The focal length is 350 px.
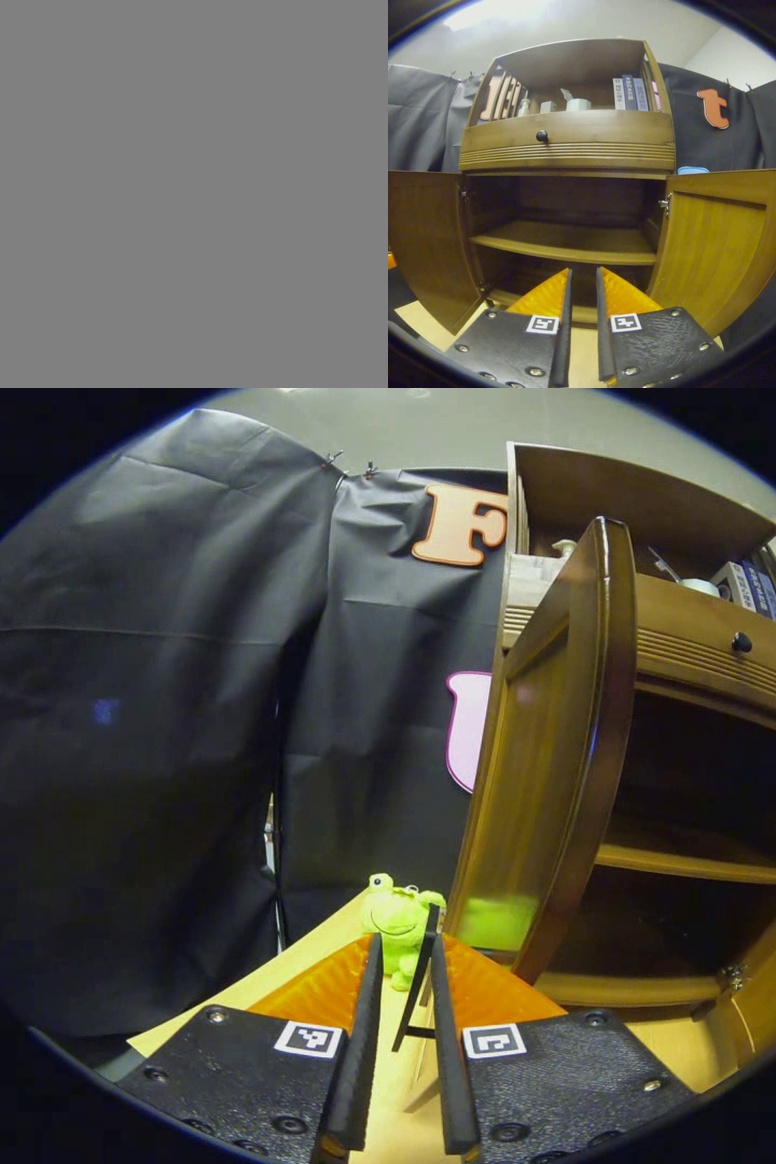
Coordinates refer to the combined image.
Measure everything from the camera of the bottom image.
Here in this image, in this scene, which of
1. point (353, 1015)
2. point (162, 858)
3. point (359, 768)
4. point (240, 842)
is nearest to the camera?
point (353, 1015)

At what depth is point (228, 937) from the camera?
0.631m

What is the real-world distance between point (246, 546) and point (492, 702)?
50.3cm

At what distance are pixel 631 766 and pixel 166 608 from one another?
812 mm

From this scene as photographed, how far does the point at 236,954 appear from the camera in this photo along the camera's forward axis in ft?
2.170

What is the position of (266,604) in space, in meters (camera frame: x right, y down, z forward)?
(-0.206, -0.320, 0.483)

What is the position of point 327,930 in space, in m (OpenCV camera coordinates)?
(-0.127, 0.347, 0.621)

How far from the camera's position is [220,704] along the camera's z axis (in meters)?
0.456

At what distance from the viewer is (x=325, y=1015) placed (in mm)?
73

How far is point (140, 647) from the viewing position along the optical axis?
320 mm

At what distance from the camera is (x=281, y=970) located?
47.5 cm

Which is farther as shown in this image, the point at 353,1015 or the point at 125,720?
the point at 125,720

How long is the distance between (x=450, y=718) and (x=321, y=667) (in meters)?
0.283

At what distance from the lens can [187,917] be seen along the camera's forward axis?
1.709ft

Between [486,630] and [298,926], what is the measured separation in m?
0.882

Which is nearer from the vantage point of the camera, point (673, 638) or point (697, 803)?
point (673, 638)

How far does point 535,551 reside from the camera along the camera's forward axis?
0.581m
